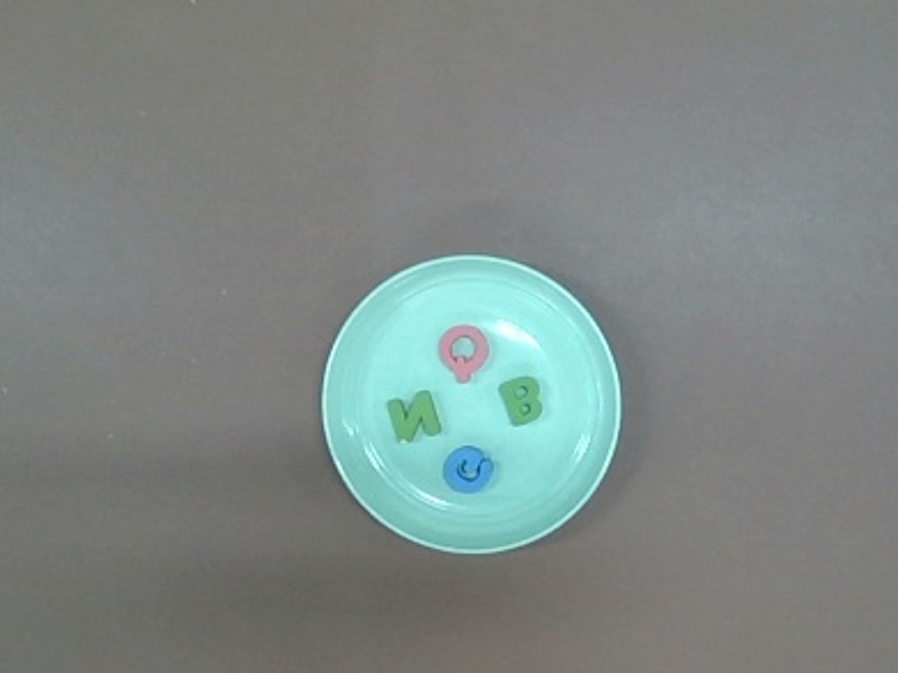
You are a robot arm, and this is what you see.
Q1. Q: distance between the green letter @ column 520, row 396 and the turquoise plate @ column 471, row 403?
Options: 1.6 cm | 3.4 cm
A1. 3.4 cm

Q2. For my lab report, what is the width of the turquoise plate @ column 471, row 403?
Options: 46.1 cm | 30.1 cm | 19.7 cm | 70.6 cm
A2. 19.7 cm

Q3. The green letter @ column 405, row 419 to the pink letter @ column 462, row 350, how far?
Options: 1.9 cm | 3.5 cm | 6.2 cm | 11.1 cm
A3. 6.2 cm

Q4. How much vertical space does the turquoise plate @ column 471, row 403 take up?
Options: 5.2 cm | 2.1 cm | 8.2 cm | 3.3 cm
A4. 2.1 cm

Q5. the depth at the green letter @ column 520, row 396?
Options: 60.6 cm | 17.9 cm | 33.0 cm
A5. 60.6 cm

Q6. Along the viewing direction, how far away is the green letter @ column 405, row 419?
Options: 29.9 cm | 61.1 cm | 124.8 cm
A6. 61.1 cm

